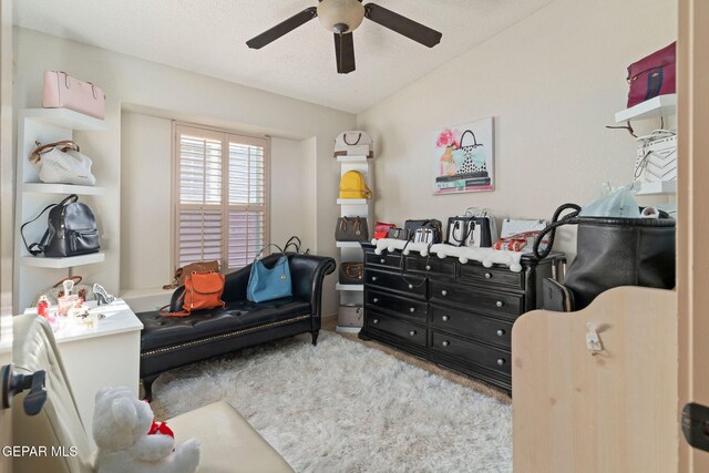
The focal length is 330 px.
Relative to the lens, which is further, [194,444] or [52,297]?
[52,297]

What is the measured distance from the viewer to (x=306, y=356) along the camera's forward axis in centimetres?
297

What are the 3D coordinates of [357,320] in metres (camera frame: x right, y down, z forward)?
(0.03, 0.93, 3.69)

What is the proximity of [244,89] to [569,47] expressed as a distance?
293cm

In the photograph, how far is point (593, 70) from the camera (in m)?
2.36

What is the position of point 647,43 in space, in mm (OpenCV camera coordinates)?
(1855, -1220, 2109)

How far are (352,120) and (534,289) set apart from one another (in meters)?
3.07

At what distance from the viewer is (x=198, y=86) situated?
3.19 m

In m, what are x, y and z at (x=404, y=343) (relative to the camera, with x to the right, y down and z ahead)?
(0.46, 0.99, 3.05)

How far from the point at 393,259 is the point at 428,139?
1357mm

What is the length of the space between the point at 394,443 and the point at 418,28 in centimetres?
246

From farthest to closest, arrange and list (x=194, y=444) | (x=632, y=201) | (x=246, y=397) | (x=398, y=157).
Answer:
(x=398, y=157) → (x=246, y=397) → (x=632, y=201) → (x=194, y=444)

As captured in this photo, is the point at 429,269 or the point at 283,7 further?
the point at 429,269

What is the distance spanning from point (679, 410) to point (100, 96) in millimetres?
3425

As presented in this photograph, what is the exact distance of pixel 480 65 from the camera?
10.00 feet

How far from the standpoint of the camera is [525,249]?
244 cm

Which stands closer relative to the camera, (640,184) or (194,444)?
(194,444)

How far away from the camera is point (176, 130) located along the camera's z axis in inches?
132

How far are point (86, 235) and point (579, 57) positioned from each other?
3830 mm

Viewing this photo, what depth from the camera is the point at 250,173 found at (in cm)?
386

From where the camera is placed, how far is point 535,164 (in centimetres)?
270

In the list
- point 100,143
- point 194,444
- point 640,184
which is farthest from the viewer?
point 100,143

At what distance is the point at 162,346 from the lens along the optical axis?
2.33 meters
